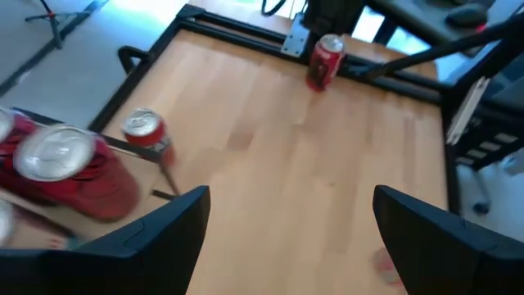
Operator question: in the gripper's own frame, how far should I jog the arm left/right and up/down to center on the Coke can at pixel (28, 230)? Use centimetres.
left: 18.2 centimetres, down: 6.5 centimetres
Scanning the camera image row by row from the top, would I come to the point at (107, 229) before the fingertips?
no
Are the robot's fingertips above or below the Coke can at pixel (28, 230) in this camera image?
above
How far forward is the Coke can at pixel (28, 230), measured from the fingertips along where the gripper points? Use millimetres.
62 millimetres
